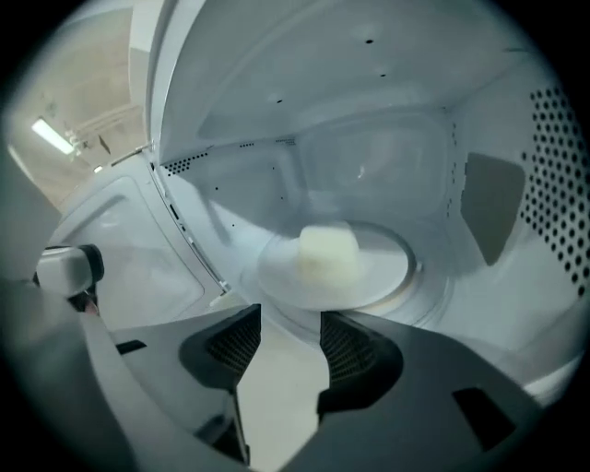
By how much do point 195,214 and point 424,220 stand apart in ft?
1.136

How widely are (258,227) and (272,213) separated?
43 mm

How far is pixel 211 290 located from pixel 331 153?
334 millimetres

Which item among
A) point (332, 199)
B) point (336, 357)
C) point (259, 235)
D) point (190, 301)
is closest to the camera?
point (336, 357)

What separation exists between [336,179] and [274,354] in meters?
0.313

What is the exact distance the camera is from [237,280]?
22.1 cm

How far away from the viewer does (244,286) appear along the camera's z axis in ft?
0.687

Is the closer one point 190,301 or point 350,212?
point 190,301

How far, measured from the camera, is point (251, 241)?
240 millimetres

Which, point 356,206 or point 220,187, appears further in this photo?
point 356,206

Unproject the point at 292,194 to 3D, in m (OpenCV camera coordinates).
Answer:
(-0.005, -0.096, 0.310)

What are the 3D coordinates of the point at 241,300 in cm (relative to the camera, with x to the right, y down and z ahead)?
(-8.7, 10.5, 20.9)

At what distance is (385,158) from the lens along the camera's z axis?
195mm

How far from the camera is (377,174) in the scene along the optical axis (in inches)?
8.53

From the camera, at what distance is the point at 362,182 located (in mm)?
241

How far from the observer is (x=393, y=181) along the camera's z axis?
203 mm

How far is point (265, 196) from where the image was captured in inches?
10.14
